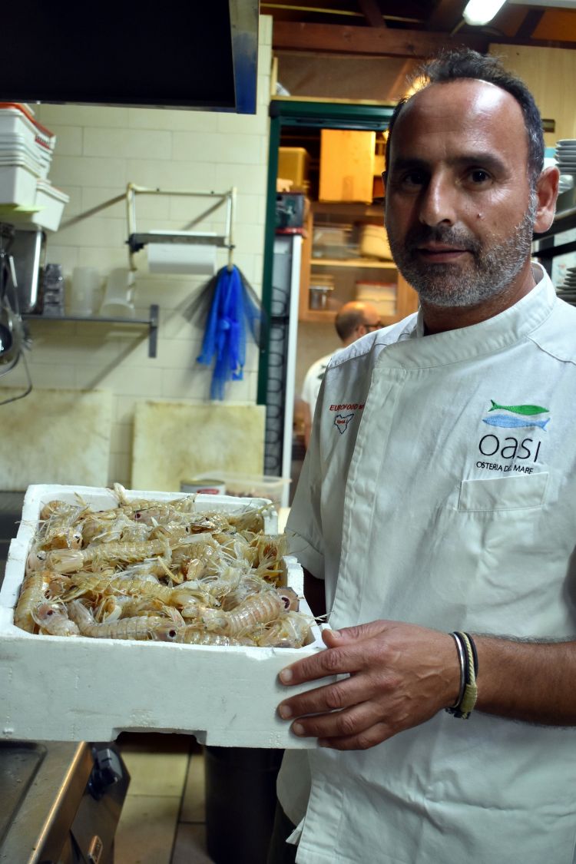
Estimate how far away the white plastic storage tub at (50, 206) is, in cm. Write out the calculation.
Opposite edges: (55, 187), (41, 229)
Physical size ≈ 18.9 cm
Size in pixels = √((55 − 41)² + (229 − 187)²) = 44 px
Focal length ≈ 780 px
Depth = focal length × physical size / size in pixels = 780 × 18.9 / 44 = 335.0 cm
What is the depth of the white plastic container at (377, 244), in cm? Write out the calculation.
Opposite edges: (375, 224), (375, 259)
Physical size ≈ 23.9 cm
Size in pixels = 259 − 224 = 35 px
Depth = focal length × physical size / size in pixels = 780 × 23.9 / 35 = 532.6 cm
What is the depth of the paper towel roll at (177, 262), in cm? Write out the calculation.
Opposite edges: (146, 258), (216, 260)
Physical size ≈ 32.4 cm
Size in pixels = √((216 − 146)² + (260 − 258)²) = 70 px
Depth = focal length × physical size / size in pixels = 780 × 32.4 / 70 = 361.0 cm
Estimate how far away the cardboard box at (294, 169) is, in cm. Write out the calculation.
Opposite edges: (292, 147), (292, 190)
Physical size ≈ 27.1 cm
Size in pixels = 190 − 147 = 43 px
Depth = focal length × physical size / size in pixels = 780 × 27.1 / 43 = 491.6 cm
